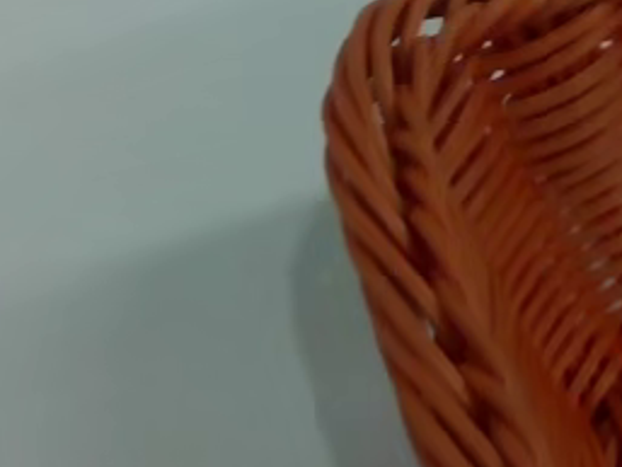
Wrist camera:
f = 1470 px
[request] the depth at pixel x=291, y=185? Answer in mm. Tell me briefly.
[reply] Roughly 326 millimetres.
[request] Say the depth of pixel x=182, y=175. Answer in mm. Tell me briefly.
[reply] It's about 329 millimetres away.
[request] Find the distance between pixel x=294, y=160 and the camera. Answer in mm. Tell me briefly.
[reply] About 329 millimetres from the camera.
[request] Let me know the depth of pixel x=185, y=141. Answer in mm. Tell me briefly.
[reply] Pixel x=185, y=141 sits about 335 millimetres away.
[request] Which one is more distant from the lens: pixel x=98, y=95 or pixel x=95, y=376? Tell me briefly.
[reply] The more distant is pixel x=98, y=95.
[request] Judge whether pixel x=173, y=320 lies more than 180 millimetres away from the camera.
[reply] Yes.
